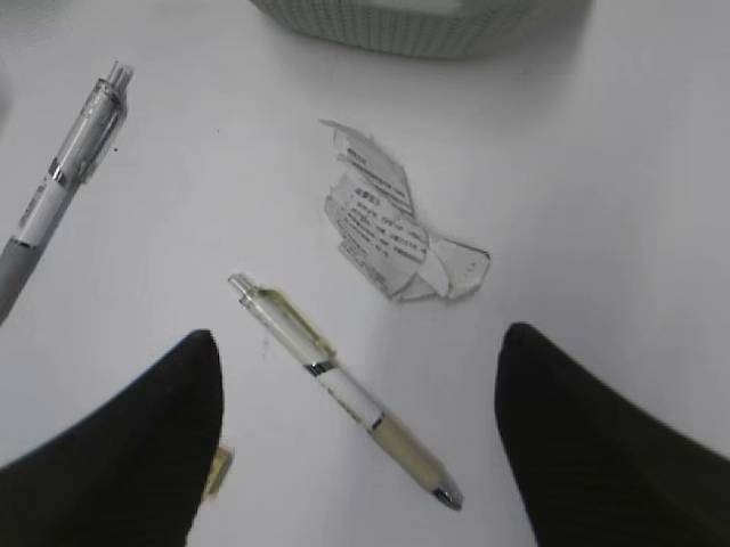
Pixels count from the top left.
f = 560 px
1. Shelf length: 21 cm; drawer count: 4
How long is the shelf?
The shelf is 21 cm long.
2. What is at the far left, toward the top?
A grey and white pen
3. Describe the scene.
A white surface holds two click pens and a crumpled piece of printed paper. Part of a grey-green object shows at the top edge, and a small yellowish item is partly visible at the lower left. Two dark gripper fingers reach in from the bottom corners.
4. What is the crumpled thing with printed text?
It is a crumpled piece of paper.
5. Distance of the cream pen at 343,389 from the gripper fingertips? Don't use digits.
Fourteen centimetres
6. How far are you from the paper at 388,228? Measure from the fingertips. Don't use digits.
Eleven centimetres
